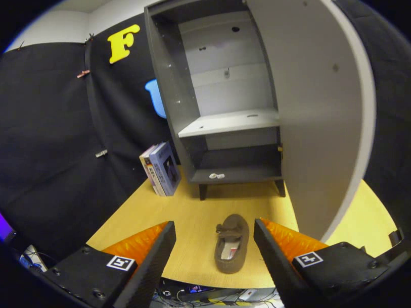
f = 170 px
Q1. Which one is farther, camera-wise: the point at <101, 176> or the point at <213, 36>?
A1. point at <101, 176>

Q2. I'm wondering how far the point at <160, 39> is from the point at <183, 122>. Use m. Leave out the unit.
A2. 0.372

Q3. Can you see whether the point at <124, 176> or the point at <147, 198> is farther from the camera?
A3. point at <124, 176>

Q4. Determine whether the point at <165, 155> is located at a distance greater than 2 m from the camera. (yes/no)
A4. No.

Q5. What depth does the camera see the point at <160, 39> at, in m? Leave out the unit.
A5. 0.427

